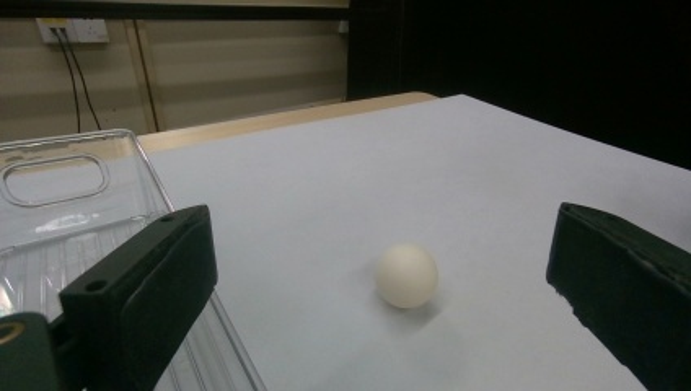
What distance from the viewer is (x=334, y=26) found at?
1750 millimetres

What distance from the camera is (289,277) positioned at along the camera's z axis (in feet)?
0.792

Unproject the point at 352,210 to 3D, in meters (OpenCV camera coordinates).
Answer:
(0.006, 0.013, 0.315)

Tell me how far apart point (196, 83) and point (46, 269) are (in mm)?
1398

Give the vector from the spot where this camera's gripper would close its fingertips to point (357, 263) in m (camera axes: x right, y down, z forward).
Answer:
(-0.001, 0.042, 0.146)

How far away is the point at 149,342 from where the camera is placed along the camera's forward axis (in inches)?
2.41

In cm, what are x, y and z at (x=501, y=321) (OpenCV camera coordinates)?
(9.9, 8.1, 22.5)

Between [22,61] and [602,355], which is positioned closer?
[602,355]

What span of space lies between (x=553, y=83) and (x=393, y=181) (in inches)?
32.06

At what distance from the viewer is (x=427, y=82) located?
1353 millimetres

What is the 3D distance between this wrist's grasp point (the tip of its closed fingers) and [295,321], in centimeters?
12.6

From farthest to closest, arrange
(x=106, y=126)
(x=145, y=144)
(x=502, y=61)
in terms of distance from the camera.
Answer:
(x=106, y=126) > (x=502, y=61) > (x=145, y=144)

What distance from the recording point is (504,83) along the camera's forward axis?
3.499 feet

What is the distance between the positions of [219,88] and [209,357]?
4.995 ft

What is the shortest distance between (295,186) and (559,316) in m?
0.236

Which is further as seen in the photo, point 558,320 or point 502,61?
point 502,61

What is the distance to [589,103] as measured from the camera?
873 mm

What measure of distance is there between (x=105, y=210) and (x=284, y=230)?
0.137 metres

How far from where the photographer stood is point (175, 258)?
2.66 inches

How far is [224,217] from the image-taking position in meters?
0.291

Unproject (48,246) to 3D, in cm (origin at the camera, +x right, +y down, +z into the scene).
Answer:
(-20.7, 3.5, 24.4)

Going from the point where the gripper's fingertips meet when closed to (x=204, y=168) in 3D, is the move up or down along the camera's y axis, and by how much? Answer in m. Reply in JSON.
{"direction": "up", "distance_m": 0.035}

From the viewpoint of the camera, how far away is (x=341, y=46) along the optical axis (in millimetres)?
1824

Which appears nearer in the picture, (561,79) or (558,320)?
(558,320)

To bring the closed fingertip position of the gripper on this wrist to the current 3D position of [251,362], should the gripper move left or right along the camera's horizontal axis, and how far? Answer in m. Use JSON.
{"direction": "left", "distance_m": 0.058}

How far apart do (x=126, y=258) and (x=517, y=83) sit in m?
1.158

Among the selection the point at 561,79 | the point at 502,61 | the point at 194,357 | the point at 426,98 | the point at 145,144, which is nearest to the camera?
the point at 194,357
